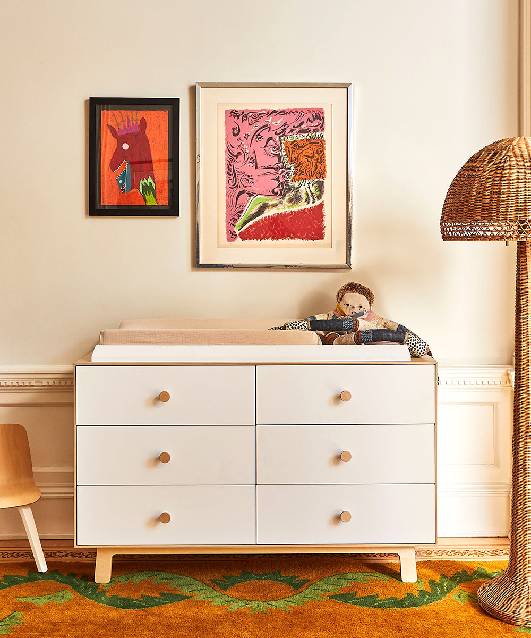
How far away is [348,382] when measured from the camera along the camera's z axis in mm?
1792

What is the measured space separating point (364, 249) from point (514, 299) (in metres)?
0.72

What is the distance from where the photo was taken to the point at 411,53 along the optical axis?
2211mm

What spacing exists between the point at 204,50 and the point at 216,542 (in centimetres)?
195

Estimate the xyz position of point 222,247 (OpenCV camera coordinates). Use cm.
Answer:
(-19, -31, 223)

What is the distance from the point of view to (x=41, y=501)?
224cm

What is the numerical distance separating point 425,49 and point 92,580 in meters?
2.50

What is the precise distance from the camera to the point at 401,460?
5.92 ft

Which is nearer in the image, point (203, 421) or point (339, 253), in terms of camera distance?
point (203, 421)

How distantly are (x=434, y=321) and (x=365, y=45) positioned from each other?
47.9 inches

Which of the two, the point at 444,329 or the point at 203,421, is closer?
the point at 203,421

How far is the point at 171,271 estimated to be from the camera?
224 centimetres

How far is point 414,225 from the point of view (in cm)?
227

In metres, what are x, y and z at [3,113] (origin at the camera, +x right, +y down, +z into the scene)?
(-1.11, -0.87, 2.19)

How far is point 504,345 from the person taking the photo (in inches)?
90.2

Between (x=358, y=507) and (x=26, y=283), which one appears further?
(x=26, y=283)

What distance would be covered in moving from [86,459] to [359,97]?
181 centimetres

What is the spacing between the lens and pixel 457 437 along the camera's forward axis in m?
2.28

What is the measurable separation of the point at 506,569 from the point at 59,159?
2322 mm

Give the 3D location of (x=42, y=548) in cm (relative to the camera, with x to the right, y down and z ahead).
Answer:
(-93, 95, 215)

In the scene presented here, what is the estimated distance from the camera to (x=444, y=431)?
7.46ft
